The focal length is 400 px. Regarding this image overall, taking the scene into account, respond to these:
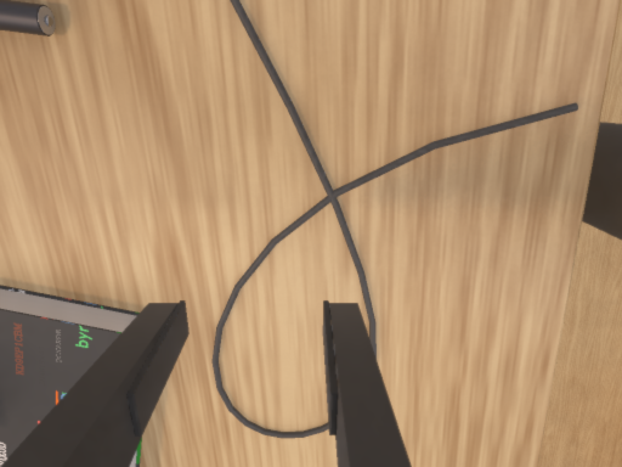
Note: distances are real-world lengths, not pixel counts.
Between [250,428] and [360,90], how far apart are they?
0.573ft

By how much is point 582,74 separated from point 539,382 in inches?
5.58

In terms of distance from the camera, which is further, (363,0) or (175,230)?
(175,230)

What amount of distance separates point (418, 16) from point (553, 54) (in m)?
0.053

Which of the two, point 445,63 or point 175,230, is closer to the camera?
point 445,63

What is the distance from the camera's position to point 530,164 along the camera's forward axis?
16.3cm

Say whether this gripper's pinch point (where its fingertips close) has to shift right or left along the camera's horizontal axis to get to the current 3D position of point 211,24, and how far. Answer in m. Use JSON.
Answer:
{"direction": "left", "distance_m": 0.024}

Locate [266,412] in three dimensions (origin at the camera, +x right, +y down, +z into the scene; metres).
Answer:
(-0.023, 0.094, 0.209)

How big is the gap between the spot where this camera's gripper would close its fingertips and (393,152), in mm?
97

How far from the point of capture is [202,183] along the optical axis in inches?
6.71

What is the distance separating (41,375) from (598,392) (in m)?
1.244

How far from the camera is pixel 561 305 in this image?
0.183 meters

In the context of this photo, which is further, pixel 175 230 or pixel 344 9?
pixel 175 230

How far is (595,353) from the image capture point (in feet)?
3.214

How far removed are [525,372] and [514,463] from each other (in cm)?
5.9

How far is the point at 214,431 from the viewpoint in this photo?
0.702 feet

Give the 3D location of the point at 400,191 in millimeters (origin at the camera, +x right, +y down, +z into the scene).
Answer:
(38, -18, 168)

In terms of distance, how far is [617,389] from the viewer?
101.1 centimetres

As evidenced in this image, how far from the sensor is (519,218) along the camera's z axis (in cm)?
17.0

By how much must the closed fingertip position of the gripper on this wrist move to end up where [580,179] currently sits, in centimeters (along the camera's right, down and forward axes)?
(12.5, -4.3, 6.5)

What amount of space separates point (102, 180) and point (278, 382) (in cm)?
12.7

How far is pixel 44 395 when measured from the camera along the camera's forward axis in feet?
0.615

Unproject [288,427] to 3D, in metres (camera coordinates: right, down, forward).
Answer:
(-0.012, 0.103, 0.211)

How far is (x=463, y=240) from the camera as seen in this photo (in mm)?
174
